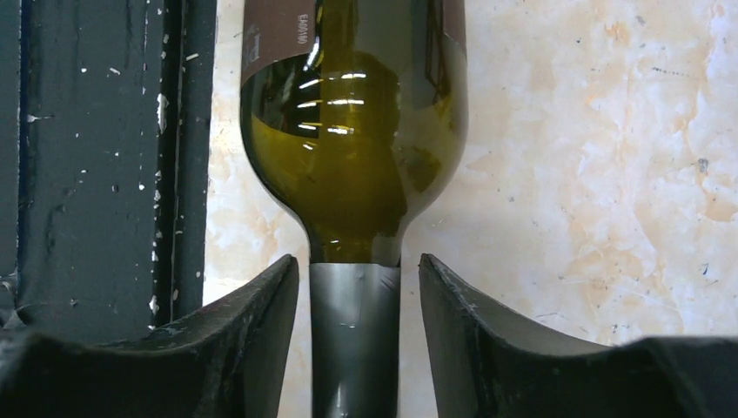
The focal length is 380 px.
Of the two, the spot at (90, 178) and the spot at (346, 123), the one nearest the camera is the spot at (346, 123).
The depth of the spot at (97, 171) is 17.9 cm.
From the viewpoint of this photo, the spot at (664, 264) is 20.6 cm away.
